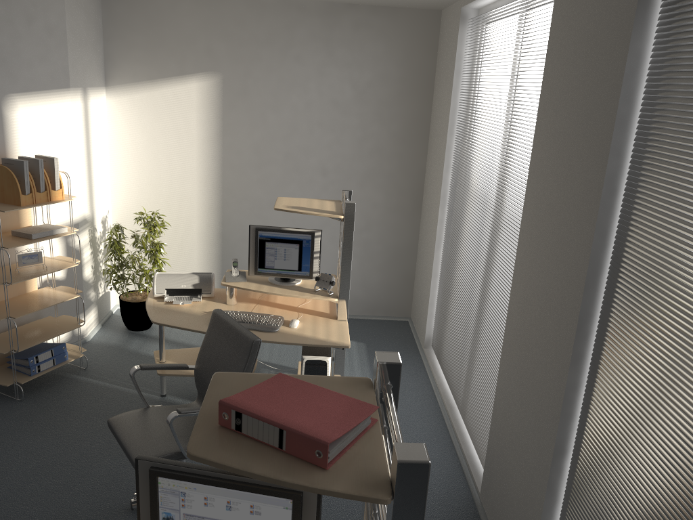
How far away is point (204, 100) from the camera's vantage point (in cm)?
552

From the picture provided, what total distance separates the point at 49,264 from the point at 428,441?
120 inches

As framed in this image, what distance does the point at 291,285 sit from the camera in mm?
4330

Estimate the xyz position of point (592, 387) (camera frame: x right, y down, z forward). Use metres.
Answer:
(0.97, 0.50, 2.36)

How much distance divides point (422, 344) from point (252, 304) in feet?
6.10

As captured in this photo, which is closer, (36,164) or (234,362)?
(234,362)

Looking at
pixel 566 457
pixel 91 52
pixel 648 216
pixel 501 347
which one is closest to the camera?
pixel 648 216

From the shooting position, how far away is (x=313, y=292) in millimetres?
4234

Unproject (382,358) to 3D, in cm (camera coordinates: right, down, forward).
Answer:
(10, 29, 174)

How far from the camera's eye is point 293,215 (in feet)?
19.2

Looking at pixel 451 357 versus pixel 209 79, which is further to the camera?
pixel 209 79

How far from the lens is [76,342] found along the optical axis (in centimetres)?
517

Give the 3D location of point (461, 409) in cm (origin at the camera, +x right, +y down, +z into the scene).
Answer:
(82, 106, 428)

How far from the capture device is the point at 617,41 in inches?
85.0

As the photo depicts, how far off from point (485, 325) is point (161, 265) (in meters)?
3.21

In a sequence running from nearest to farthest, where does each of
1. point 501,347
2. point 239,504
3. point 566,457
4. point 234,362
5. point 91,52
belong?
1. point 239,504
2. point 566,457
3. point 234,362
4. point 501,347
5. point 91,52

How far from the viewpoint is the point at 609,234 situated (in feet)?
7.44

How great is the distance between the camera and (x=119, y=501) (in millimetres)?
3355

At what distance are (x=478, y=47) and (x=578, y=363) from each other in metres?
2.80

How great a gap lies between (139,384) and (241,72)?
9.41 ft

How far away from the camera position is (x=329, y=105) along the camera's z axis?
18.3 ft

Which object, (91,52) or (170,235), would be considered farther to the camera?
(170,235)

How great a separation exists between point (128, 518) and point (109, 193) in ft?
11.1
